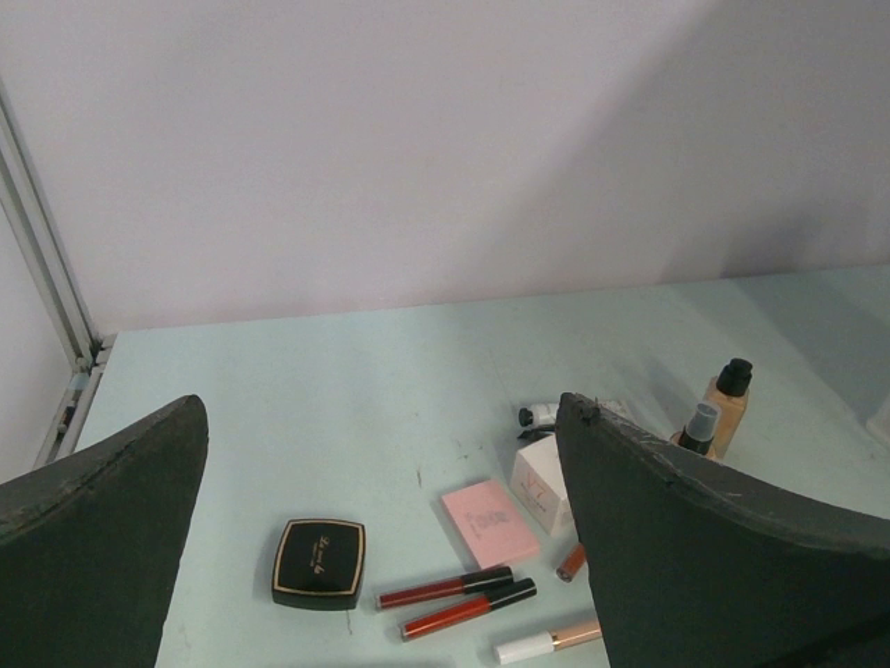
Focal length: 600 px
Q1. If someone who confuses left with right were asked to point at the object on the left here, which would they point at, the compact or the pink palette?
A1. the pink palette

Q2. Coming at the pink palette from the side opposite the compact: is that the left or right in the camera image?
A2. right

